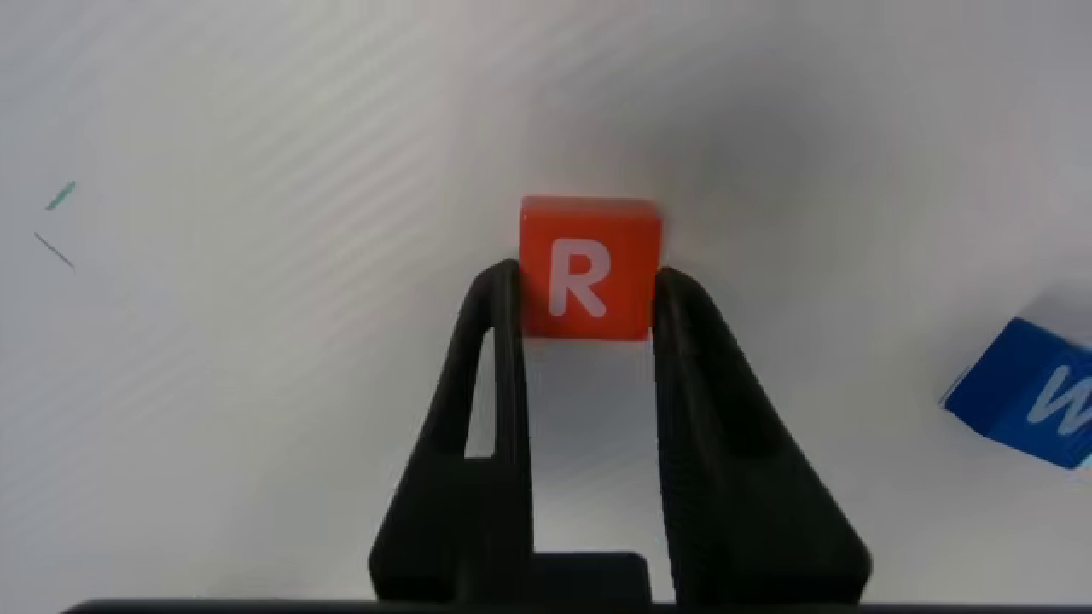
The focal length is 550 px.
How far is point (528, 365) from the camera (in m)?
0.143
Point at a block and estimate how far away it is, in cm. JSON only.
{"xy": [589, 237], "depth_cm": 11.2}
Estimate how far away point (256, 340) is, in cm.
14.0
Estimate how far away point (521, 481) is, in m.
0.076
